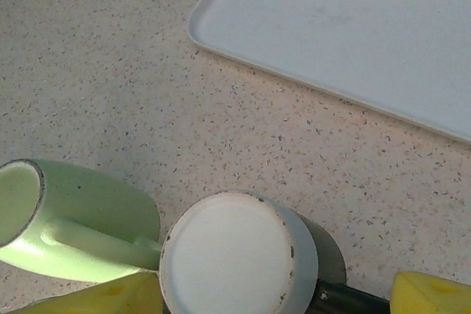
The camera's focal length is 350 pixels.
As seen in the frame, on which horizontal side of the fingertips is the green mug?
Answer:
left
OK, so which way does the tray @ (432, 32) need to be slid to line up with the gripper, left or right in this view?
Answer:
left
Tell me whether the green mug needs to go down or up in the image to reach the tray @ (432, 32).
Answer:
up
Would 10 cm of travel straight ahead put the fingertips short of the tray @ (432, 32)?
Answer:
yes
